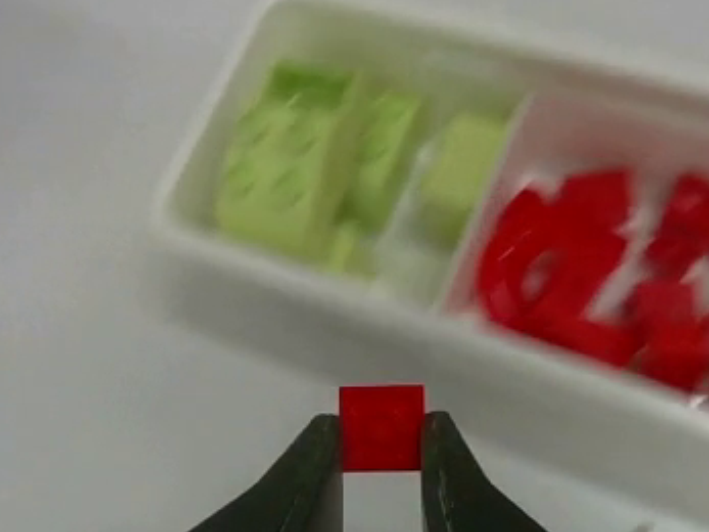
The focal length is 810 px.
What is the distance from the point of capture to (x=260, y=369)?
11.33 inches

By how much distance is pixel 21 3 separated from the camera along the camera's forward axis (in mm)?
382

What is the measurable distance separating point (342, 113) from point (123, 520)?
15.7 cm

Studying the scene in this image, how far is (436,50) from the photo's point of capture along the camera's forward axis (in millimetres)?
259

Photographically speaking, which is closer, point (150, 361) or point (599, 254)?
point (599, 254)

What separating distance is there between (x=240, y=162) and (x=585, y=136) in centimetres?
11.1

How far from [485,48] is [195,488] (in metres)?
0.17

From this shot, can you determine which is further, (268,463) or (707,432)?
(268,463)

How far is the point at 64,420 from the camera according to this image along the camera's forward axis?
0.30 m

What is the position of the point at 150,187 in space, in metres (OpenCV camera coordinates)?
(-0.080, -0.030, 0.328)

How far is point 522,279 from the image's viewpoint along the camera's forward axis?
0.26 metres

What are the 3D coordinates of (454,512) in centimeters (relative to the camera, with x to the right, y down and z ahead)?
(1.2, 2.9, 9.3)

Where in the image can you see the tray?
(573,397)

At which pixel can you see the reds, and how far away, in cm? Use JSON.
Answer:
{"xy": [603, 271], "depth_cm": 24.8}

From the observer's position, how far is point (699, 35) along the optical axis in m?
0.30

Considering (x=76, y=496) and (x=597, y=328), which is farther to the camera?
(x=76, y=496)

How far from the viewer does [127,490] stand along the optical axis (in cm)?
28.3

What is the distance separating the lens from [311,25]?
0.27 m

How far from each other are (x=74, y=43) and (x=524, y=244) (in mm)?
223
